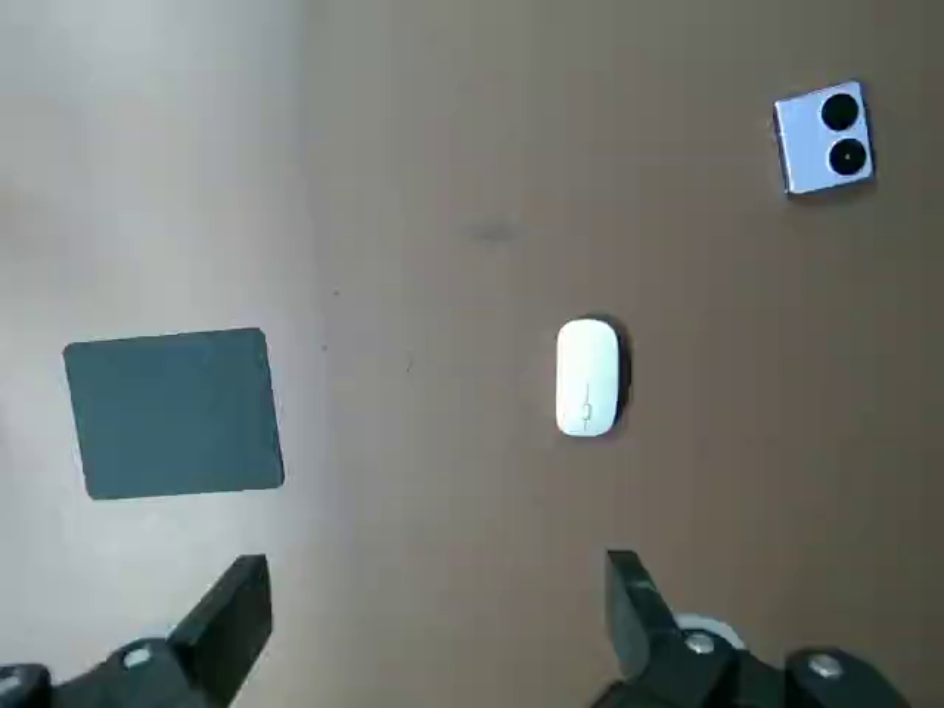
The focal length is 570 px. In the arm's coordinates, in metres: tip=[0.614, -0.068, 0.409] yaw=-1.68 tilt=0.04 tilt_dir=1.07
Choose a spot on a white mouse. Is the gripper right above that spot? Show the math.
White mouse: pixel (587, 342)
Spot straight below the gripper: (482, 370)
Error right in the image ≈ 0.099 m
Error up in the image ≈ 0.029 m
Image right, in the arm's axes = (cos(yaw), sin(yaw)) = (cos(-1.68), sin(-1.68)) = (-0.109, -0.994)
Image up, in the arm's axes = (-sin(yaw), cos(yaw)) = (0.994, -0.109)
Move = error right * image right + error up * image up = 0.099 * (-0.109, -0.994) + 0.029 * (0.994, -0.109) = (0.018, -0.102) m
Target = tip + move = (0.614, -0.068) + (0.018, -0.102) = (0.632, -0.170) m
Length of the move = sqrt(0.018^2 + (-0.102)^2) = 0.104 m
Lined up (within 0.02 m)? 0.104 >= 0.02, so no
